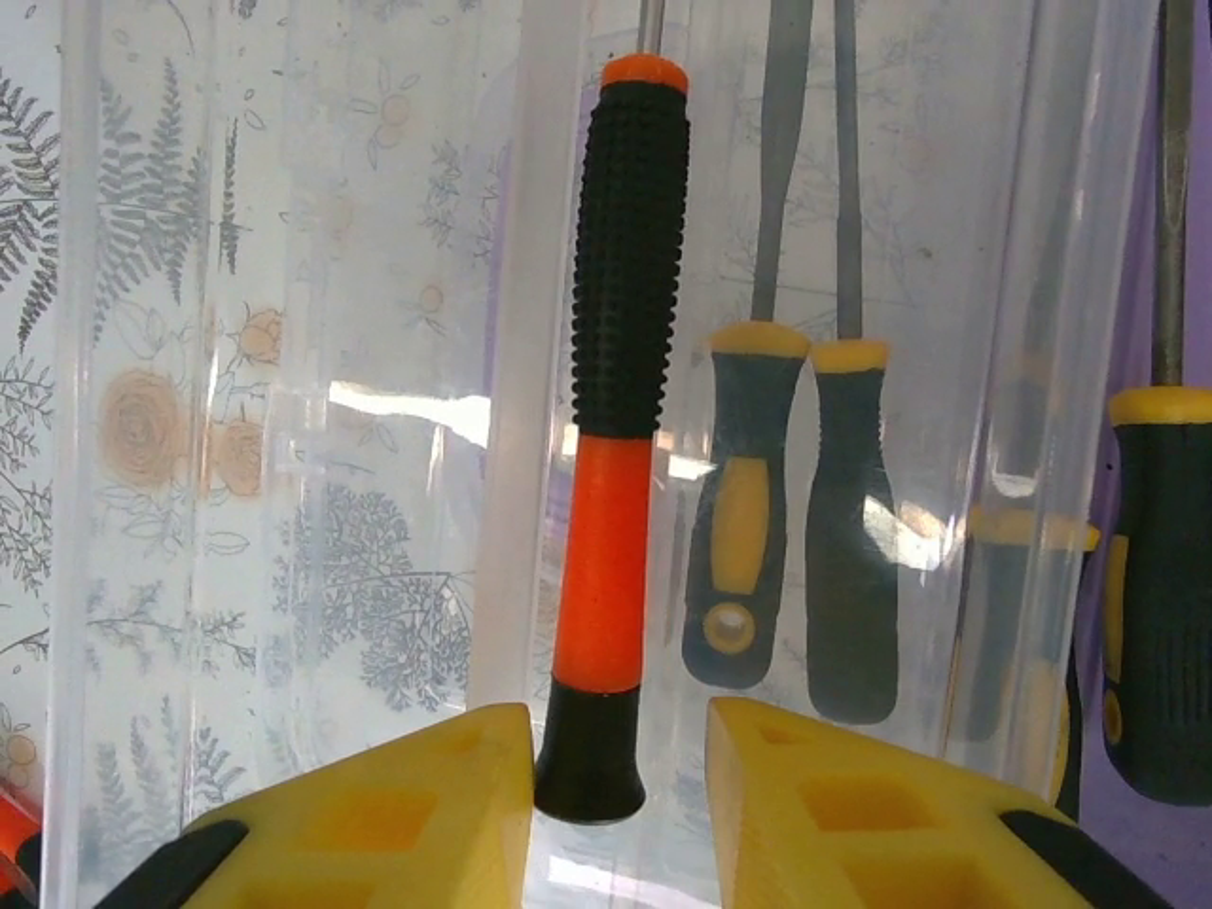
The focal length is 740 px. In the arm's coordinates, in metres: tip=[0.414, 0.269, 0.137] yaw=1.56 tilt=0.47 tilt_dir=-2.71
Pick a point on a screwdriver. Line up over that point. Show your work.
Screwdriver: at (1159, 559)
Spot straight below the gripper: (621, 735)
Error right in the image ≈ 0.075 m
Error up in the image ≈ 0.019 m
Image right, in the arm's axes = (cos(yaw), sin(yaw)) = (cos(1.56), sin(1.56)) = (0.011, 1.000)
Image up, in the arm's axes = (-sin(yaw), cos(yaw)) = (-1.000, 0.011)
Move = error right × image right + error up × image up = 0.075 × (0.011, 1.000) + 0.019 × (-1.000, 0.011) = (-0.018, 0.075) m
Goal = tip + move = (0.414, 0.269) + (-0.018, 0.075) = (0.396, 0.344) m
Distance to move = √((-0.018)² + 0.075²) = 0.077 m
Lined up before moving (within 0.02 m)? 0.077 ≥ 0.02, so no
